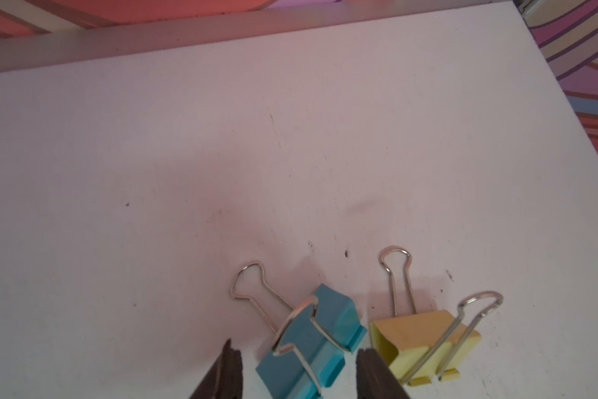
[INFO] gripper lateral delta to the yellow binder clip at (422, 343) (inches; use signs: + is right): +2.2
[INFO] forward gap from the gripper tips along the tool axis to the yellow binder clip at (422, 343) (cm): 2.2
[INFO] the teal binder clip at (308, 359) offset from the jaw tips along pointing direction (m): 0.012
